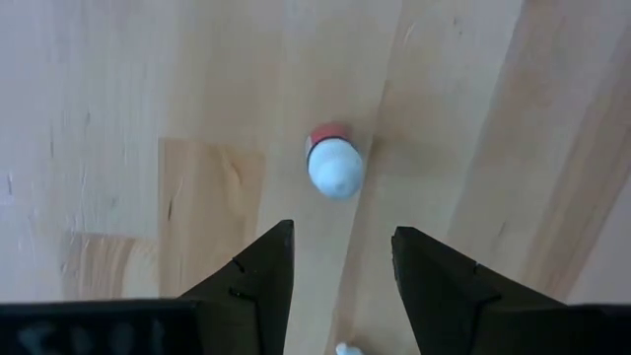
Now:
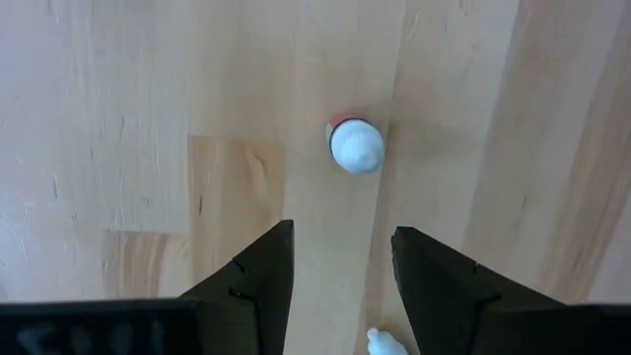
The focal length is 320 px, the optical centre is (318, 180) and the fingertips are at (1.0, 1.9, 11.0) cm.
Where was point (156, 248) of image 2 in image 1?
[120, 251]
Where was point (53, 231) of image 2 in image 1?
[7, 230]
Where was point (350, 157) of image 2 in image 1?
[326, 182]
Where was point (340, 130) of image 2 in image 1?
[319, 149]
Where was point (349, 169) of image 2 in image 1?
[325, 193]
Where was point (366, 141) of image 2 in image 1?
[343, 165]
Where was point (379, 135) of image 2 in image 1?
[358, 158]
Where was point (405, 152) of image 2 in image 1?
[387, 168]
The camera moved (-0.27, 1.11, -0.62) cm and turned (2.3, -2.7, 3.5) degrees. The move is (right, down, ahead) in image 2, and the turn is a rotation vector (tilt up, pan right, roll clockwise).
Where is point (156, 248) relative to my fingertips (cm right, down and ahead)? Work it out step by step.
Same point in image 1: (120, 251)
Lens distortion: small
Corrected for the turn = (120, 251) rotated by (-2.3, 2.7, -3.5) degrees = (143, 274)
Disparity in y = 274 - 248 = 26 px
Pixels from centre = 274 - 180 = 94 px
Depth = (focal length × move down - pixels from centre × move ahead) / disparity = (320 × 1.11 - 94 × (-0.62)) / 26 = (355.2 - (-58.28)) / 26 = 413.48 / 26 = 15.9 cm
Right of the camera = (x - centre x) × depth / focal length = (156 - 318) × 15.9 / 320 = -8.0 cm
Down from the camera = (y - centre y) × depth / focal length = (248 - 180) × 15.9 / 320 = 3.4 cm
From the fingertips = (right, down, depth) - fingertips = (-8.0, 3.4, 15.9) - (1.0, 1.9, 11.0) = (-9.0, 1.5, 4.9) cm
Would closing now pinch that exact spot? no
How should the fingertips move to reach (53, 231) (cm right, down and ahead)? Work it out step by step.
Same point in image 1: (7, 230)
Lens distortion: small
Corrected for the turn = (7, 230) rotated by (-2.3, 2.7, -3.5) degrees = (37, 259)
Disparity in y = 259 - 231 = 28 px
Pixels from centre = 259 - 180 = 79 px
Depth = (focal length × move down - pixels from centre × move ahead) / disparity = (320 × 1.11 - 79 × (-0.62)) / 28 = (355.2 - (-48.98)) / 28 = 404.18 / 28 = 14.4 cm
Right of the camera ≈ -12.1 cm
Down from the camera ≈ 2.3 cm
From the fingertips = (right, down, depth) - fingertips = (-12.1, 2.3, 14.4) - (1.0, 1.9, 11.0) = (-13.1, 0.4, 3.4) cm
Would closing now pinch that exact spot? no
